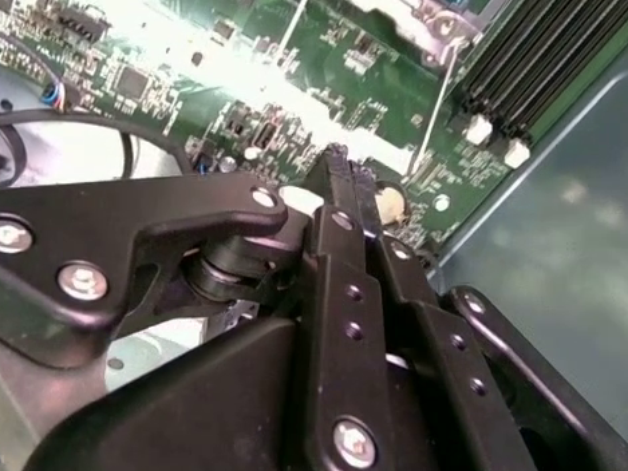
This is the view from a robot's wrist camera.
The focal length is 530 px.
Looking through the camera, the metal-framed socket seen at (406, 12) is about 197 mm away.
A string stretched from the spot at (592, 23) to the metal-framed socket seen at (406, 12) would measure 73 mm.
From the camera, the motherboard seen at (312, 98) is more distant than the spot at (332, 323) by 141 mm.
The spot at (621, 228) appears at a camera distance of 178 mm.
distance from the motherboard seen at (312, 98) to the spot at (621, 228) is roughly 125 mm
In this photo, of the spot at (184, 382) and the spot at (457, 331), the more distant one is the spot at (457, 331).
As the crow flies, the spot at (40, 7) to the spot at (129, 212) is 161 mm.
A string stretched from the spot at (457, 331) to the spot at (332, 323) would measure 29 mm.
